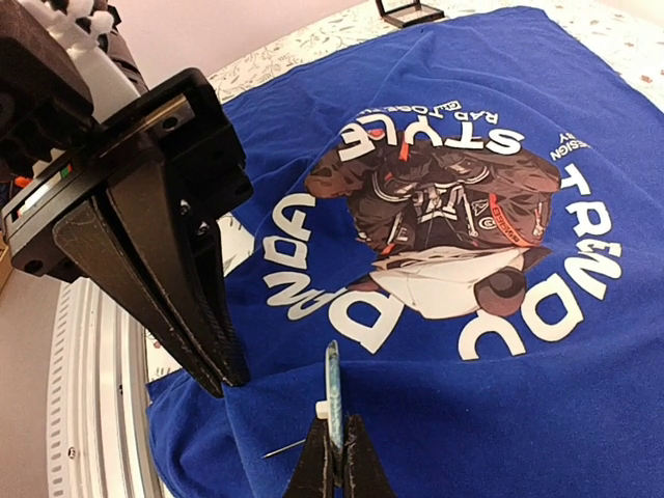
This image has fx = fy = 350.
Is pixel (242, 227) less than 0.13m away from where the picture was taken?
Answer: No
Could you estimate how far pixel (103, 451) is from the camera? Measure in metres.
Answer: 0.194m
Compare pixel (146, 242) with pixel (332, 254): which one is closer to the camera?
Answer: Pixel (146, 242)
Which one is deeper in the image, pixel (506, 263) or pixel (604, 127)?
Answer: Pixel (604, 127)
